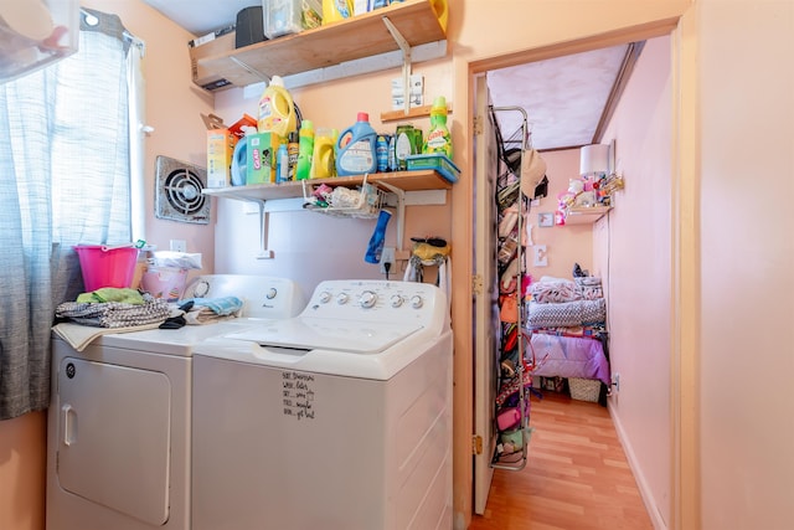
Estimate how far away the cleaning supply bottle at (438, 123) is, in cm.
143.2
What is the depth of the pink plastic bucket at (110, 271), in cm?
148.8
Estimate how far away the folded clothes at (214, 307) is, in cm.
157.8
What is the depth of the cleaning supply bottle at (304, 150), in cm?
158.8
